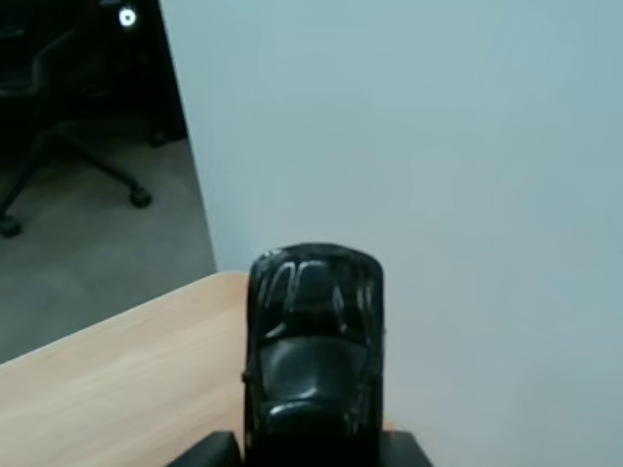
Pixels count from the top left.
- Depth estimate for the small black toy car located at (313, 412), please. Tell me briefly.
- Looks like 0.3 ft.
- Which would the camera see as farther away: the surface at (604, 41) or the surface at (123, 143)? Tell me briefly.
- That's the surface at (123, 143).
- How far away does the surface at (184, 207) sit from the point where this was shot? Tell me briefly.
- Roughly 7.0 ft from the viewpoint.
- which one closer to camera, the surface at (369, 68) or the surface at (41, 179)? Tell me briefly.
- The surface at (369, 68) is closer to the camera.
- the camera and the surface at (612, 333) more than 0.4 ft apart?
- yep
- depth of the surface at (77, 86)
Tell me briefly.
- Depth: 7.4 ft.
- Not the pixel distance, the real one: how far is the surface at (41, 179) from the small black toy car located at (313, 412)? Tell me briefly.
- Approximately 8.0 ft.
